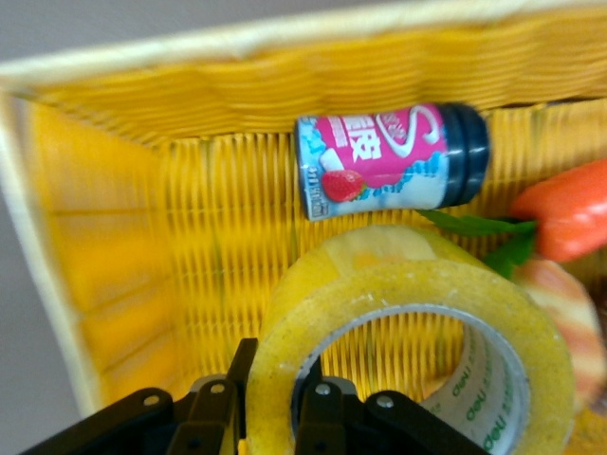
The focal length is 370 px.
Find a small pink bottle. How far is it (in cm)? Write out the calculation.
Position in the image: (389, 161)
Edges: (299, 169), (490, 150)
Apparent size = √((490 - 299)² + (169 - 150)²) = 192 px
Real size ≈ 7.9 cm
Depth = focal length × real size / apparent size = 370 × 7.9 / 192 = 15.2 cm
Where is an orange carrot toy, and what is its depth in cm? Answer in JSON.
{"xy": [564, 209], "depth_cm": 16.9}
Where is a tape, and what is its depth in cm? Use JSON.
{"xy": [417, 352], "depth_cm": 22.9}
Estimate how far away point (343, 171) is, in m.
0.151
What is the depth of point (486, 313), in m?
0.114
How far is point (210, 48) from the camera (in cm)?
12.9
